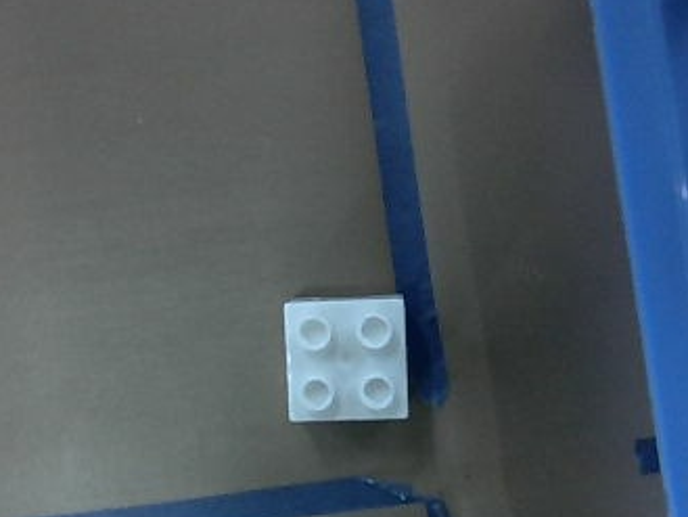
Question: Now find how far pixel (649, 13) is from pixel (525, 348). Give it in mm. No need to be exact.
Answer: About 90 millimeters apart.

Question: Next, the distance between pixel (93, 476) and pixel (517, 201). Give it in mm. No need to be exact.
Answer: It comes to 140 millimeters.

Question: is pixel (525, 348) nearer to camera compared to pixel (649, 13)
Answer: No.

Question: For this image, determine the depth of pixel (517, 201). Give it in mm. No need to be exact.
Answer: Close to 263 millimeters.

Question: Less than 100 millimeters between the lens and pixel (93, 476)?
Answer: No.

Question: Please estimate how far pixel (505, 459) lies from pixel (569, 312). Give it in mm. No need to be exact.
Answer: That's roughly 44 millimeters.

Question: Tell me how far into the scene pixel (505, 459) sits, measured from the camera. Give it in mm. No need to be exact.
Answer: Approximately 263 millimeters.

